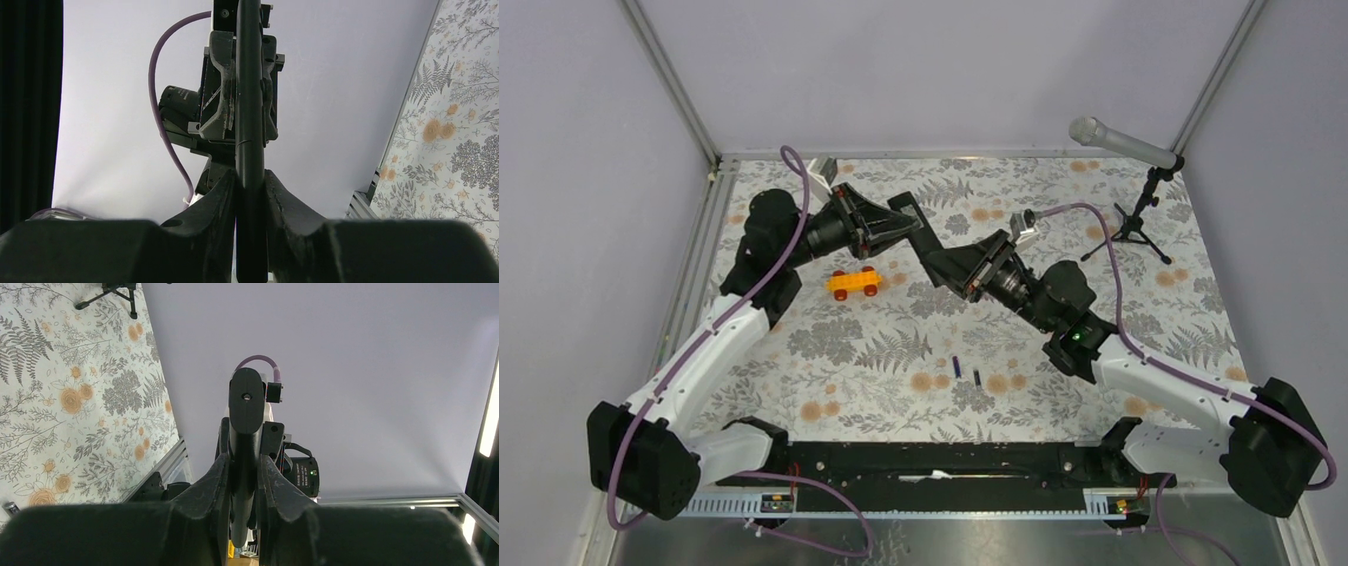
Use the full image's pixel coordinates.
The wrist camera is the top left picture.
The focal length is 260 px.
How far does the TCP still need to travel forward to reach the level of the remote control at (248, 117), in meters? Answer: 0.006 meters more.
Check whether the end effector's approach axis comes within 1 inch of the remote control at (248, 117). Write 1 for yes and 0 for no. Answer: 0
